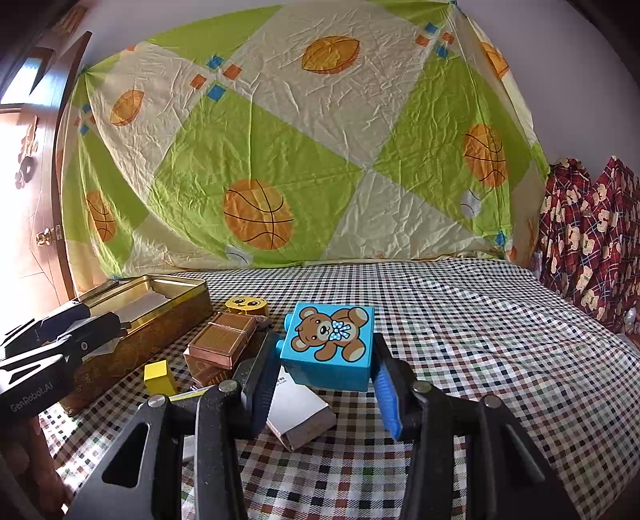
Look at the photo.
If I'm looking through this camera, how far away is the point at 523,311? approximately 0.269 m
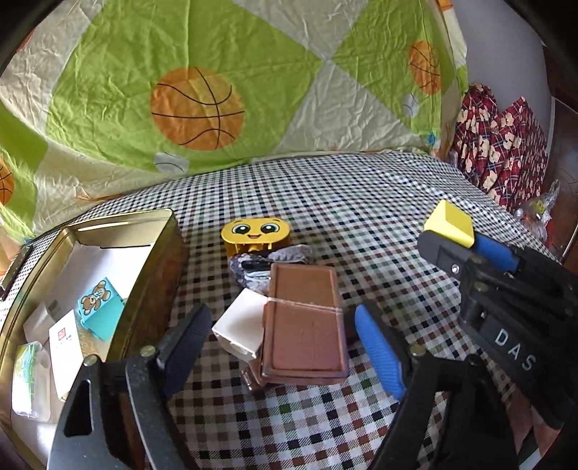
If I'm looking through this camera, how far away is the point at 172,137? approximately 0.301 m
